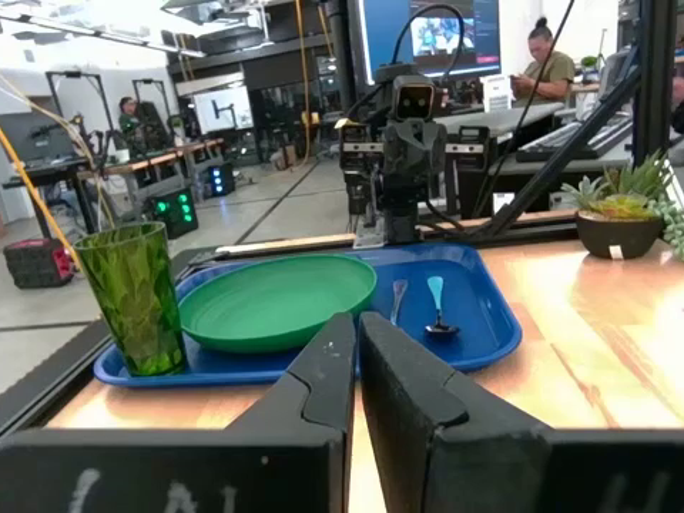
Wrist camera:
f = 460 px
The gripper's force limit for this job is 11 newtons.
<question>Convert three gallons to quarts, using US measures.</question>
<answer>Three US gallons is 12 quarts.</answer>
<question>Where along the depth axis is the spot at [412, 324], counting from the camera in m?</question>
<answer>0.52 metres</answer>
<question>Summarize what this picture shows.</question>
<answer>A gripper faces a wooden table holding a tray with a plate, a cup and utensils, beside a potted succulent, with a robot arm and people in a workshop behind.</answer>
<question>Which is farther away in this picture, the tray at [490, 335] or the spot at [466, 27]?</question>
<answer>The spot at [466, 27]</answer>
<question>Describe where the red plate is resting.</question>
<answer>The plate is green, not red, and it is resting on a blue tray.</answer>
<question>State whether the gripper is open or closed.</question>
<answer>It looks closed.</answer>
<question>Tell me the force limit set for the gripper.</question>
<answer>11 newtons</answer>
